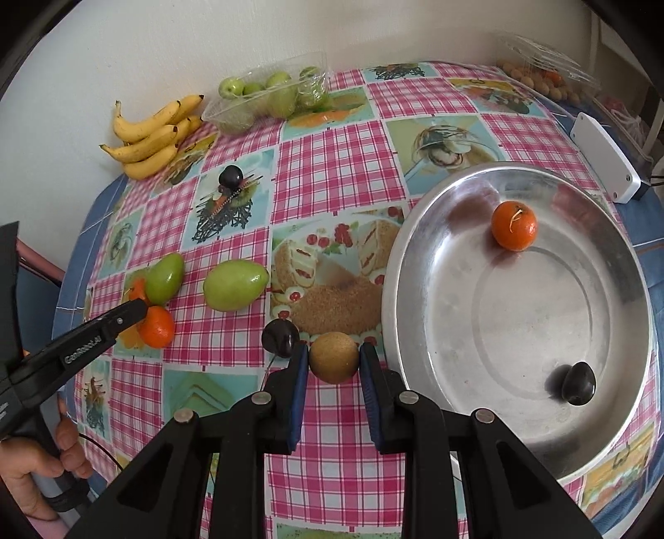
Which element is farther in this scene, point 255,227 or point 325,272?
point 255,227

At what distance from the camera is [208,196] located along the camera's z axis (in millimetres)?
278

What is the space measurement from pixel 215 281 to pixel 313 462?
15.1 centimetres

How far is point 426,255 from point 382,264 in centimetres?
3.5

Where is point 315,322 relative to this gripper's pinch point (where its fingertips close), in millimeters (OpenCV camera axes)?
(-12, -9, 55)

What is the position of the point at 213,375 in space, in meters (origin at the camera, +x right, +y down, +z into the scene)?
(-0.099, 0.076, 0.190)

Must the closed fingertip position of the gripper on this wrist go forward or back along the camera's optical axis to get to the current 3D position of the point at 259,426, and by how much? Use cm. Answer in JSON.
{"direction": "back", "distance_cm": 6.0}

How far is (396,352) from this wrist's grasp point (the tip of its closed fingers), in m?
0.03

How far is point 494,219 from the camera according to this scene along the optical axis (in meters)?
0.15

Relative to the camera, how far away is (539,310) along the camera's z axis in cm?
14.0

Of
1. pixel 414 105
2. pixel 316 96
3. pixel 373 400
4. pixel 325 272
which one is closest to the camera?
pixel 373 400

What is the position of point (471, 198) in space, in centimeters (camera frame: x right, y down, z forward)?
(10.7, -6.6, 16.5)

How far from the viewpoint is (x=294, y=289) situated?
199 mm

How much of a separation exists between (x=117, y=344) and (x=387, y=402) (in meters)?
0.34

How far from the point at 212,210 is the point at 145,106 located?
377mm

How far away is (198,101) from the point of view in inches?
13.27

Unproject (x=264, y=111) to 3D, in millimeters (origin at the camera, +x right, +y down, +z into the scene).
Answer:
(-90, -235, 278)

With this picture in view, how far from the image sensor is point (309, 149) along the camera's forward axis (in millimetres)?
256

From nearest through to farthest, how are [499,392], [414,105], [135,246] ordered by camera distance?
[499,392]
[414,105]
[135,246]

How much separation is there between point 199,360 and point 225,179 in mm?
192

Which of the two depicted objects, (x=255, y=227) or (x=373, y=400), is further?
(x=255, y=227)

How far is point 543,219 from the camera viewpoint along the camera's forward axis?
6.13 inches

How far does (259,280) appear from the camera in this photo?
0.18m

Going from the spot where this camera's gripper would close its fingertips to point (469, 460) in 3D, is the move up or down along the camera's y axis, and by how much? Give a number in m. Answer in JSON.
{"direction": "down", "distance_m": 0.018}

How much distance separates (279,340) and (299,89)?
0.968 feet

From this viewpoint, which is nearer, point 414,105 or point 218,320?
point 218,320

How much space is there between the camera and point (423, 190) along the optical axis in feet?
0.66
